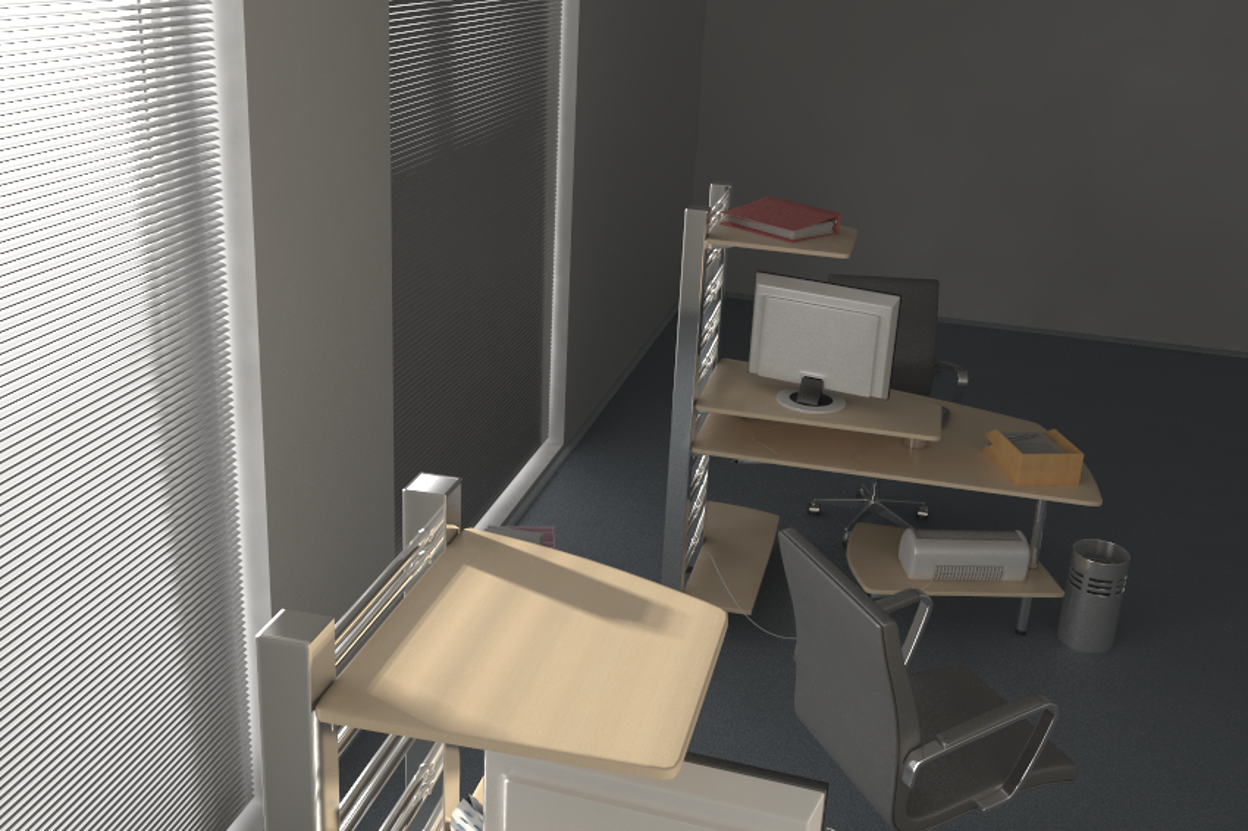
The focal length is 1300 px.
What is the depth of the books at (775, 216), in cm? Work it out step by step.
Endpoints: (730, 208), (837, 233)
Actual span ≈ 37.6 cm
Apparent span = √((837 - 730)² + (233 - 208)²) = 110 px
Distance from the camera = focal length × actual span / apparent span = 1300 × 37.6 / 110 = 444.4 cm
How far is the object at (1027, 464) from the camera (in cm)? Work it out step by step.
Endpoints: (983, 450), (1083, 459)
Actual span ≈ 35.1 cm
Apparent span = √((1083 - 983)² + (459 - 450)²) = 100 px
Distance from the camera = focal length × actual span / apparent span = 1300 × 35.1 / 100 = 456.3 cm
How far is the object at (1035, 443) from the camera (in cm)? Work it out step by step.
Endpoints: (989, 431), (1083, 460)
Actual span ≈ 34.4 cm
Apparent span = √((1083 - 989)² + (460 - 431)²) = 98 px
Distance from the camera = focal length × actual span / apparent span = 1300 × 34.4 / 98 = 456.3 cm
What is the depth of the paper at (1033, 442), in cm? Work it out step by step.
Endpoints: (1005, 435), (1062, 452)
Actual span ≈ 20.7 cm
Apparent span = √((1062 - 1005)² + (452 - 435)²) = 59 px
Distance from the camera = focal length × actual span / apparent span = 1300 × 20.7 / 59 = 456.1 cm
